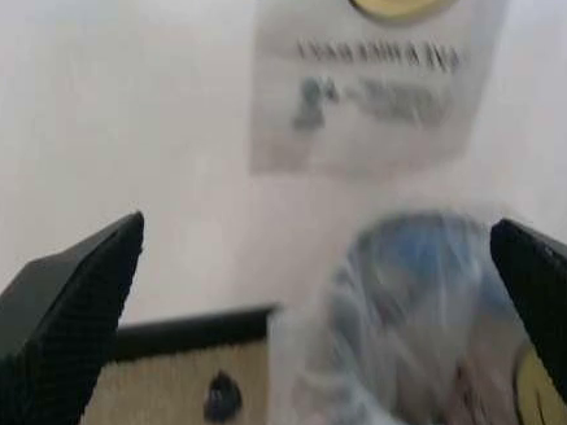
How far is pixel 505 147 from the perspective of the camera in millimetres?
585

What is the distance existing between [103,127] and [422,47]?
0.346 meters

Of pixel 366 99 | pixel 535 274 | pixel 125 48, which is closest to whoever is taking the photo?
pixel 535 274

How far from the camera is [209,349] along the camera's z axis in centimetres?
61.5

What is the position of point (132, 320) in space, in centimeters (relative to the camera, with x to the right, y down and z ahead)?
(-20.1, 10.9, 56.3)

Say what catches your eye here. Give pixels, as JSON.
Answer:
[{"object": "bagged bin", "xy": [414, 351]}]

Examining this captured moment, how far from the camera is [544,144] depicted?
0.602 m

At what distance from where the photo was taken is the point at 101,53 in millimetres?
396

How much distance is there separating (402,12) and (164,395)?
1.516 feet

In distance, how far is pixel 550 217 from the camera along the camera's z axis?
68.7 cm

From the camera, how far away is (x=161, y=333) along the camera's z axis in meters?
0.581

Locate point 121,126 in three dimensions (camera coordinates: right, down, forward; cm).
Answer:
(-16.6, -6.6, 43.4)

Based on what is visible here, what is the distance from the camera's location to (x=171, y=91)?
0.430m

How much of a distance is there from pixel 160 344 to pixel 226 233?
164mm

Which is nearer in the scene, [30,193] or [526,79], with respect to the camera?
[30,193]

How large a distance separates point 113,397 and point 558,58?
66.2cm

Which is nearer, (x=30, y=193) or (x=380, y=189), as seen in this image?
(x=30, y=193)

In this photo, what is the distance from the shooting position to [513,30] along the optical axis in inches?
19.59
